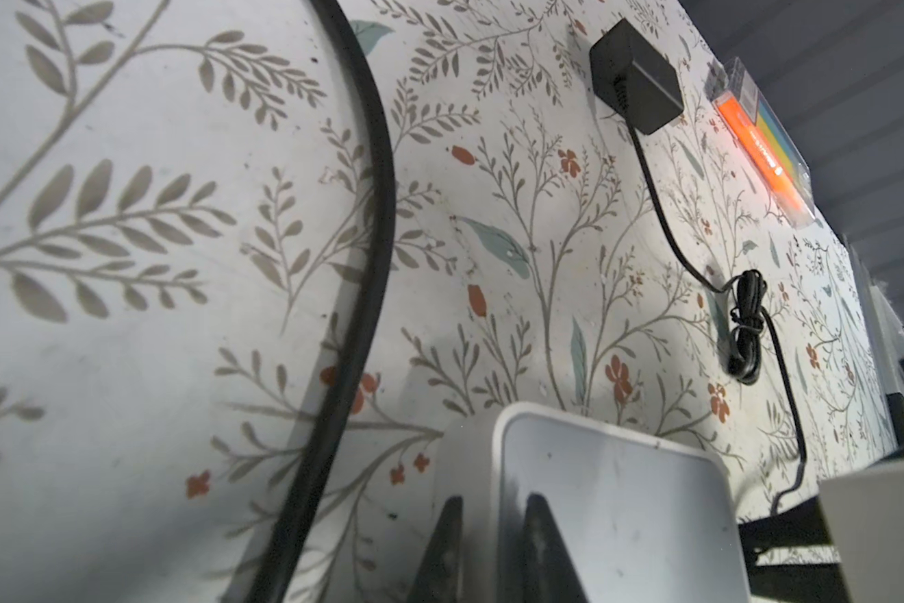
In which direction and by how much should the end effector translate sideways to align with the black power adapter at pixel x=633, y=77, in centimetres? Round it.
Right: 8 centimetres
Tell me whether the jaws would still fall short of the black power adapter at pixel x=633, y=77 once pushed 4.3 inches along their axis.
Yep
